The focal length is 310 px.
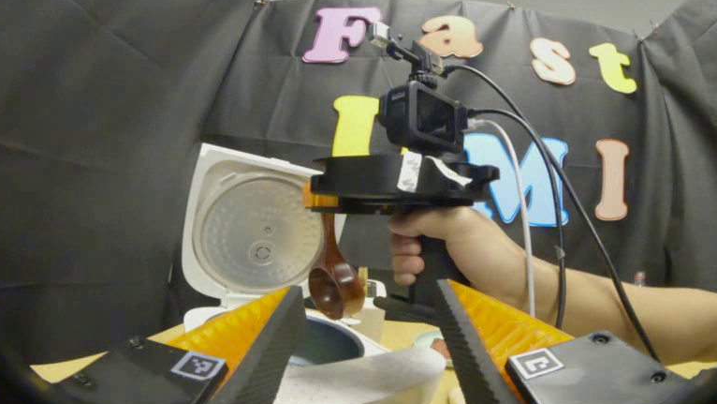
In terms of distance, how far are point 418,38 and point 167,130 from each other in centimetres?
100.6

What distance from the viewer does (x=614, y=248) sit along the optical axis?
0.73 m

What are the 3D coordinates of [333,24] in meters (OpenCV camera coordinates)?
(-0.113, -0.838, 1.052)

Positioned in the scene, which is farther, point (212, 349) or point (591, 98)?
point (591, 98)

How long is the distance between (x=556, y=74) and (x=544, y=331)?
117.0 centimetres

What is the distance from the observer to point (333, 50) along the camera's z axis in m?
1.03

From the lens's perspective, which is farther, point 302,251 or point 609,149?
point 609,149

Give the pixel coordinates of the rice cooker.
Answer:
[346, 396]

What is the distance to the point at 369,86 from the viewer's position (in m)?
0.99

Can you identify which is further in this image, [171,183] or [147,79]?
[171,183]

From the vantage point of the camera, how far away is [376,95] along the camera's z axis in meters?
0.98

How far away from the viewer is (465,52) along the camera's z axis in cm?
93.2

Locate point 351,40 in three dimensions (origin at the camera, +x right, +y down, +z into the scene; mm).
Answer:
(-33, -721, 1029)

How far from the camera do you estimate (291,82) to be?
1.03m

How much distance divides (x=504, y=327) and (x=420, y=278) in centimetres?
14.5

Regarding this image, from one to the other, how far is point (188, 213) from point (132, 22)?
780 mm

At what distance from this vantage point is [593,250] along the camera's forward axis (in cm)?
77.6

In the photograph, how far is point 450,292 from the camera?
13.9 centimetres
